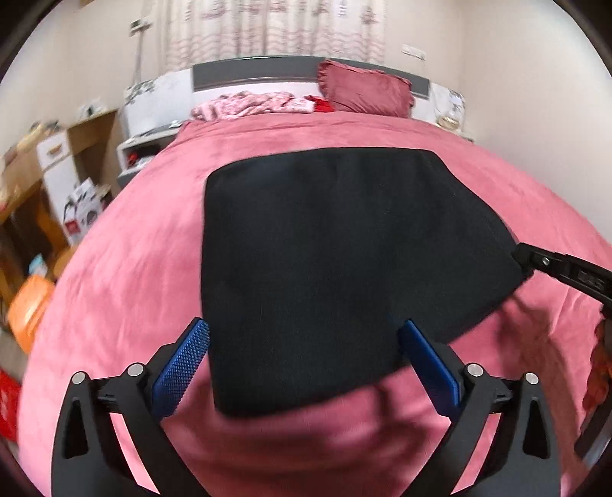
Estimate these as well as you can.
Where in the image do you see the pink bed cover, and how far from the camera (in cm)? (126, 268), 20.6 cm
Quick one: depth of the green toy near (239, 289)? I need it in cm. There isn't a green toy in this view.
What's the range from the camera to the headboard near (253, 75)? I need it in cm. The headboard near (253, 75) sits 121.0 cm from the camera.
Looking from the camera, how much further away is the red pillow near (367, 92) than the spot at (398, 141)? I need it in cm. The depth offset of the red pillow near (367, 92) relative to the spot at (398, 141) is 65.6 cm.
